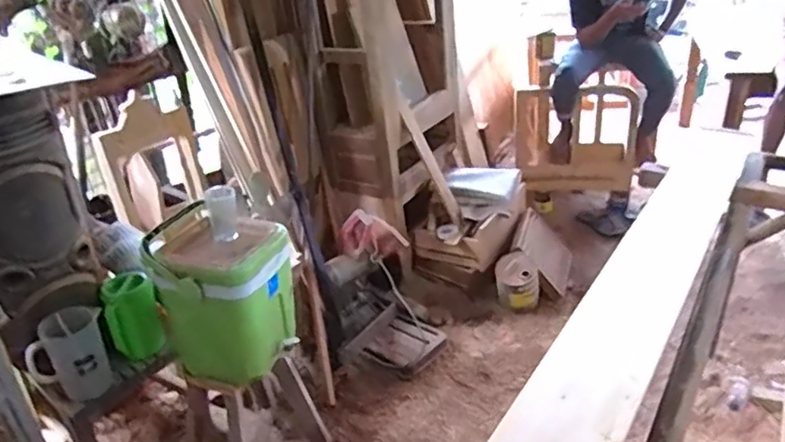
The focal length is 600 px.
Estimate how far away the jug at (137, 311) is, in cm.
166.1
